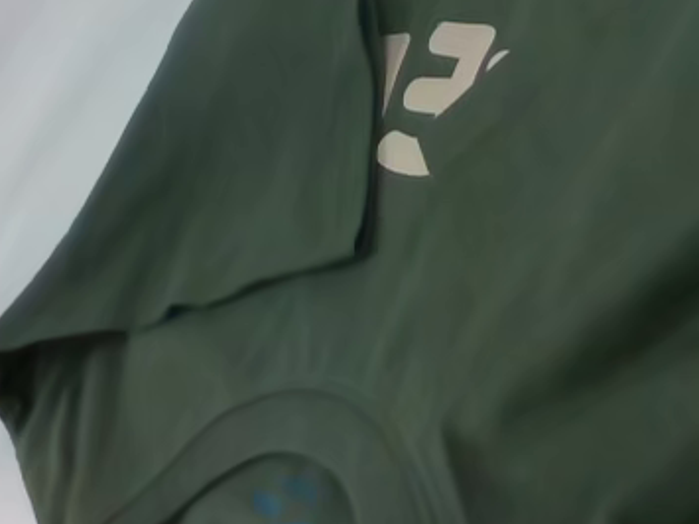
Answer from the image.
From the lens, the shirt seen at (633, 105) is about 31 cm away.
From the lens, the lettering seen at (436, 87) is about 39 cm away.
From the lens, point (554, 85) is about 34 cm away.
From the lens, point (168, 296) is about 46 cm away.
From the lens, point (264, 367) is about 40 cm away.
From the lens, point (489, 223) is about 34 cm away.
